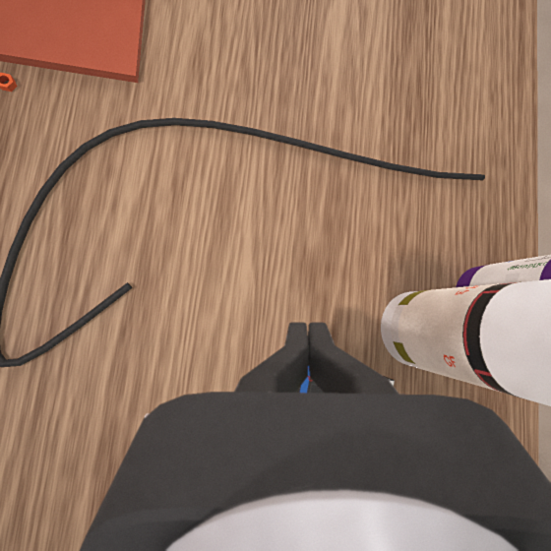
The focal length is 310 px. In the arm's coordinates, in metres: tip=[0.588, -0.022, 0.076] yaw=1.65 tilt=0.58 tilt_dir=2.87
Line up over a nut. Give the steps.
Nut: pixel (8, 86)
Spot straight below the gripper: (270, 327)
Error right in the picture ≈ -0.185 m
Error up in the picture ≈ 0.163 m
Picture right, in the arm's axes = (cos(yaw), sin(yaw)) = (cos(1.65), sin(1.65)) = (-0.079, 0.997)
Picture up, in the arm's axes = (-sin(yaw), cos(yaw)) = (-0.997, -0.079)
Move = error right * picture right + error up * picture up = -0.185 * (-0.079, 0.997) + 0.163 * (-0.997, -0.079) = (-0.148, -0.197) m
Target = tip + move = (0.588, -0.022) + (-0.148, -0.197) = (0.440, -0.219) m
Length of the move = sqrt((-0.148)^2 + (-0.197)^2) = 0.246 m
Lined up to begin with (within 0.02 m)? 0.246 >= 0.02, so no
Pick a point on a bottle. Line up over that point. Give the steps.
Bottle: pixel (477, 336)
Spot straight below the gripper: (270, 327)
Error right in the picture ≈ 0.090 m
Error up in the picture ≈ 0.001 m
Picture right, in the arm's axes = (cos(yaw), sin(yaw)) = (cos(1.65), sin(1.65)) = (-0.079, 0.997)
Picture up, in the arm's axes = (-sin(yaw), cos(yaw)) = (-0.997, -0.079)
Move = error right * picture right + error up * picture up = 0.090 * (-0.079, 0.997) + 0.001 * (-0.997, -0.079) = (-0.008, 0.090) m
Target = tip + move = (0.588, -0.022) + (-0.008, 0.090) = (0.580, 0.068) m
Length of the move = sqrt((-0.008)^2 + 0.090^2) = 0.090 m
Lined up to begin with (within 0.02 m)? 0.090 >= 0.02, so no
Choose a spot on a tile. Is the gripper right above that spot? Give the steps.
Tile: pixel (74, 35)
Spot straight below the gripper: (270, 327)
Error right in the picture ≈ -0.146 m
Error up in the picture ≈ 0.206 m
Picture right, in the arm's axes = (cos(yaw), sin(yaw)) = (cos(1.65), sin(1.65)) = (-0.079, 0.997)
Picture up, in the arm's axes = (-sin(yaw), cos(yaw)) = (-0.997, -0.079)
Move = error right * picture right + error up * picture up = -0.146 * (-0.079, 0.997) + 0.206 * (-0.997, -0.079) = (-0.194, -0.162) m
Target = tip + move = (0.588, -0.022) + (-0.194, -0.162) = (0.394, -0.184) m
Length of the move = sqrt((-0.194)^2 + (-0.162)^2) = 0.253 m
Lined up (within 0.02 m)? 0.253 >= 0.02, so no
